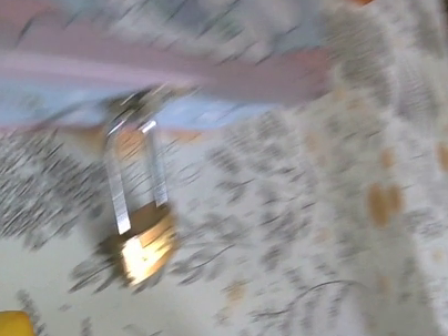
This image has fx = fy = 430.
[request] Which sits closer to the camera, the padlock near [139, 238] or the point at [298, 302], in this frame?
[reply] the padlock near [139, 238]
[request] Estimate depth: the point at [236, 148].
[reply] 254 millimetres
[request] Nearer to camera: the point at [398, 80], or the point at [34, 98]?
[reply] the point at [34, 98]
